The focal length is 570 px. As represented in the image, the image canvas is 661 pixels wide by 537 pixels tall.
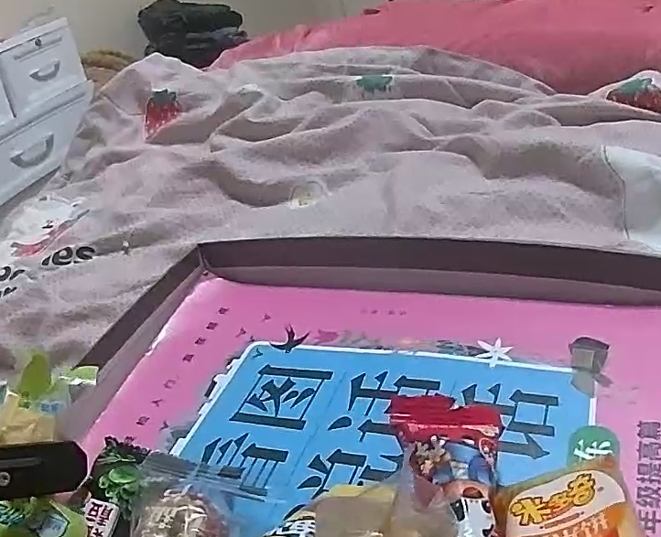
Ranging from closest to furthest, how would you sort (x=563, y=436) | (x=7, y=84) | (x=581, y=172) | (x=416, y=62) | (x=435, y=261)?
1. (x=563, y=436)
2. (x=435, y=261)
3. (x=581, y=172)
4. (x=416, y=62)
5. (x=7, y=84)

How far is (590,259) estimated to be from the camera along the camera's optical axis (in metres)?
0.250

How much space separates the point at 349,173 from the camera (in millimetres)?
432

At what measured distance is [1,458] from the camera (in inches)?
6.10

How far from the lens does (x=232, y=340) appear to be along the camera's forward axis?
291mm

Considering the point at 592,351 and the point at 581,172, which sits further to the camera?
the point at 581,172

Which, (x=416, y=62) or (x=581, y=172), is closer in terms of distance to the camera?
(x=581, y=172)

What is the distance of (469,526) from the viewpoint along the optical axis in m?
0.131

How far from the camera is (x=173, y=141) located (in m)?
0.638

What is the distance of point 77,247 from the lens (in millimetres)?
413

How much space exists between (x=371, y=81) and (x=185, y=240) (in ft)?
0.870

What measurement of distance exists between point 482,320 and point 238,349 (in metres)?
0.123

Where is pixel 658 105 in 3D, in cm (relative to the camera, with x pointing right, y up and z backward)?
(27.0, 15.9, -41.3)

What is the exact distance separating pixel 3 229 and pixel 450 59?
0.520 meters

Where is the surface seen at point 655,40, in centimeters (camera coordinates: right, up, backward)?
(34.6, 28.5, -52.6)

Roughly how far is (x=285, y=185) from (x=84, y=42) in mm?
1845

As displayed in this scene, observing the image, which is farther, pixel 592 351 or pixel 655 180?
pixel 655 180

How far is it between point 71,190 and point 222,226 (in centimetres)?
28.7

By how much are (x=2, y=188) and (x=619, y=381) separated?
4.816ft

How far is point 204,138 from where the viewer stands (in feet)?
1.995

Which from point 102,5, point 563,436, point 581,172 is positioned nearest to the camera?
point 563,436

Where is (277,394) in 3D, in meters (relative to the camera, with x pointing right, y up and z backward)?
(-0.024, -0.056, -0.248)

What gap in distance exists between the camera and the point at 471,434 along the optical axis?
0.160 meters
